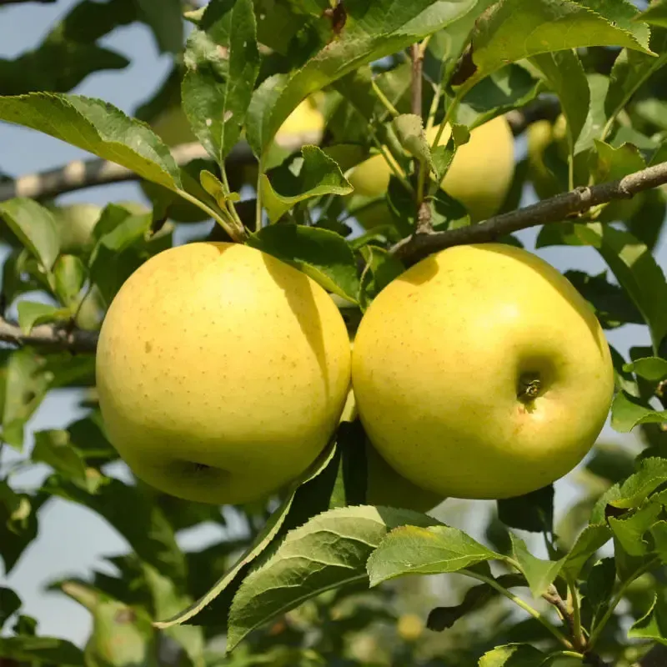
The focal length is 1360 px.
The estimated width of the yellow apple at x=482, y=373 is 7.5 cm.
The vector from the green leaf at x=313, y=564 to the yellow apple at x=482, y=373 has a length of 7.3 cm.
